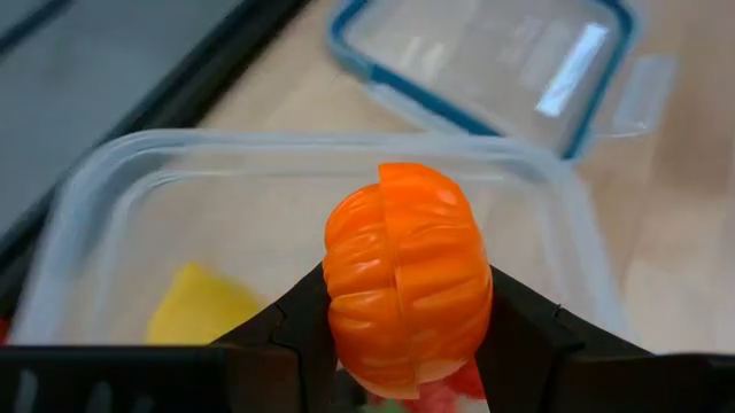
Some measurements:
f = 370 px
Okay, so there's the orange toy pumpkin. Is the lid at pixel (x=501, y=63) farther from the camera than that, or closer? farther
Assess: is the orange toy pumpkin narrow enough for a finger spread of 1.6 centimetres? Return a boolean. False
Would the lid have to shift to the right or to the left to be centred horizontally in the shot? left
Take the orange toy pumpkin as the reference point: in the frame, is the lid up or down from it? up
